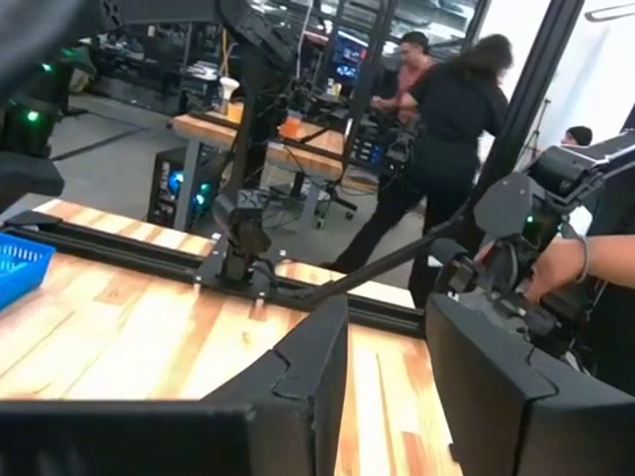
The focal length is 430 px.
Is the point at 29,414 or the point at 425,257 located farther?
the point at 425,257

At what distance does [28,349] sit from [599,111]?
4.316m

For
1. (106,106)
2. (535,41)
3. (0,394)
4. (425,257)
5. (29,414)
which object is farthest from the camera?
(106,106)

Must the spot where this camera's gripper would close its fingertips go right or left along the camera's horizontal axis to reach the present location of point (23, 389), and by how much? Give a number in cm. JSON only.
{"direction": "left", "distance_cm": 33.2}

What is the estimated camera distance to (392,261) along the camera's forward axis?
0.713 m

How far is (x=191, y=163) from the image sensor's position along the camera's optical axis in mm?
2053

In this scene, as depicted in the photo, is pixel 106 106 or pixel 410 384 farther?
pixel 106 106

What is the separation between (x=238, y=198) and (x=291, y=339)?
61.5 cm

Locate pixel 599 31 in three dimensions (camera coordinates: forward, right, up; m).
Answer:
(3.591, 2.504, 1.840)

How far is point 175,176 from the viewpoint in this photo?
8.377ft

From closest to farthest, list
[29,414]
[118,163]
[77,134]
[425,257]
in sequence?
1. [29,414]
2. [425,257]
3. [118,163]
4. [77,134]

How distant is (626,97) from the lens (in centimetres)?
341.4

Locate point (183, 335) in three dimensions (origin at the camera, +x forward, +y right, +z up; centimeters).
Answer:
(62.6, -19.0, -13.9)

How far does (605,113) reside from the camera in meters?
3.523

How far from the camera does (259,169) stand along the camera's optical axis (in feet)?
2.227

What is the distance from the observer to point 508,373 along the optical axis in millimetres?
64

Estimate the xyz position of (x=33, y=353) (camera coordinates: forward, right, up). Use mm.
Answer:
(528, -334, -137)

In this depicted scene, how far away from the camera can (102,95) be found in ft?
15.741

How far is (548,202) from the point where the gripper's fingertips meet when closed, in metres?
0.383

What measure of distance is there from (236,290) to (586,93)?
4.128 meters

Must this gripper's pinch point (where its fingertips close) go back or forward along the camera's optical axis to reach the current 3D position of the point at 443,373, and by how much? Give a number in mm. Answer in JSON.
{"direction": "back", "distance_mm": 17}

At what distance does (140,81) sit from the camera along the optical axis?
15.302 ft

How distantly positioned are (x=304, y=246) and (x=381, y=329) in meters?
2.332

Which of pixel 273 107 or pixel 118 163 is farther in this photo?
pixel 118 163

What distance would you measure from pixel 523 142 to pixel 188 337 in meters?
0.573

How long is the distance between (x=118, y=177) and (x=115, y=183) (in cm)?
11.2

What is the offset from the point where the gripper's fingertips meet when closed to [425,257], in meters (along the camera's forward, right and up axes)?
(0.593, 0.161, -0.012)
